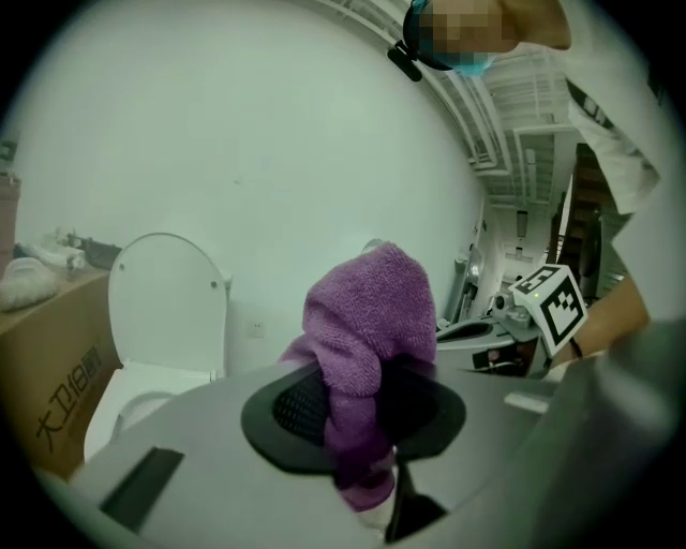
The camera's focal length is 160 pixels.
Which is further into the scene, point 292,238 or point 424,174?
point 424,174
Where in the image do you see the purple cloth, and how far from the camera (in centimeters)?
370,344, 8.8 centimeters
